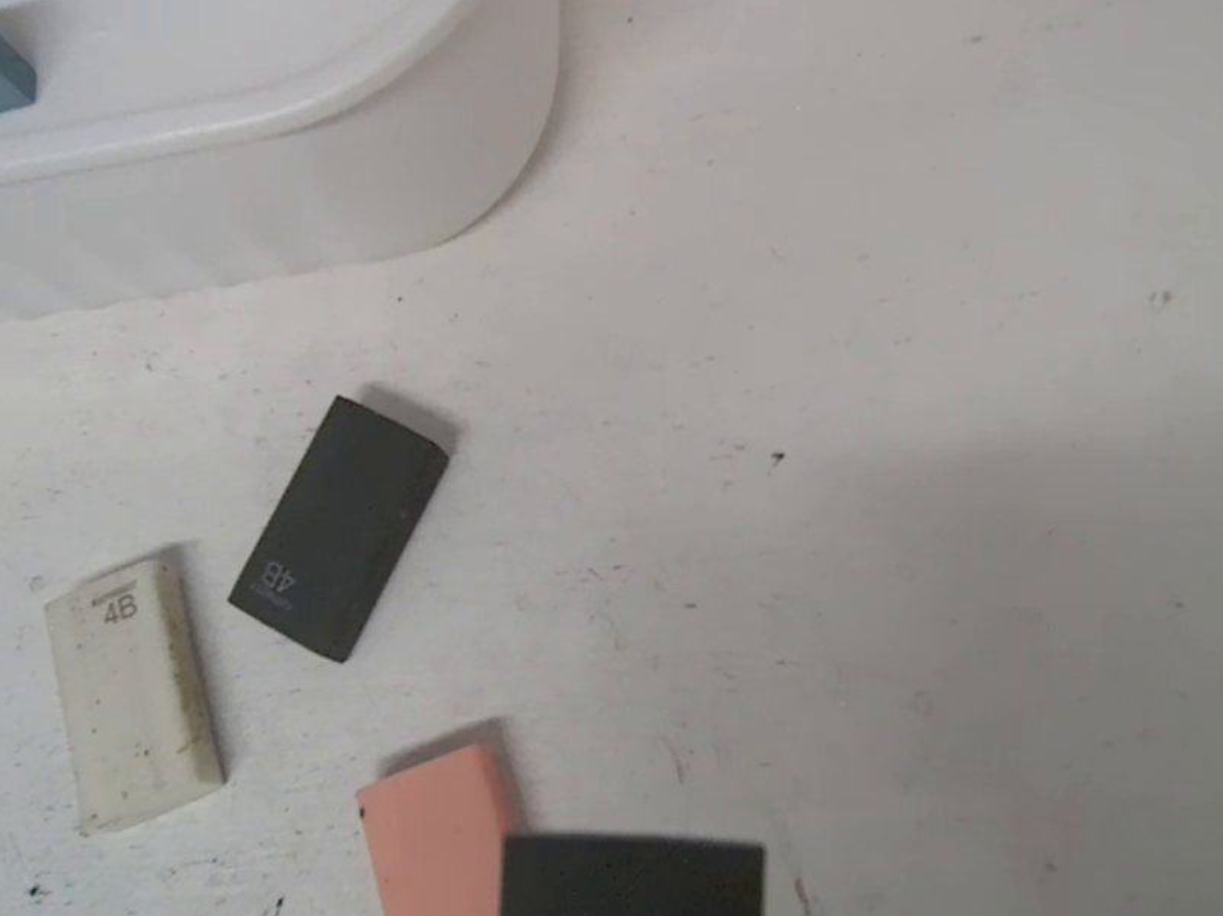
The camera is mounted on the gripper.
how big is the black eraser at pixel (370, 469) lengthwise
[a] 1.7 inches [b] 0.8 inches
a
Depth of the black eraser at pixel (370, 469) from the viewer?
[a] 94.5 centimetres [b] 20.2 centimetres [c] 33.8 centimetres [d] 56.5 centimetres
b
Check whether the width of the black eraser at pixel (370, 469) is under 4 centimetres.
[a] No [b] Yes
b
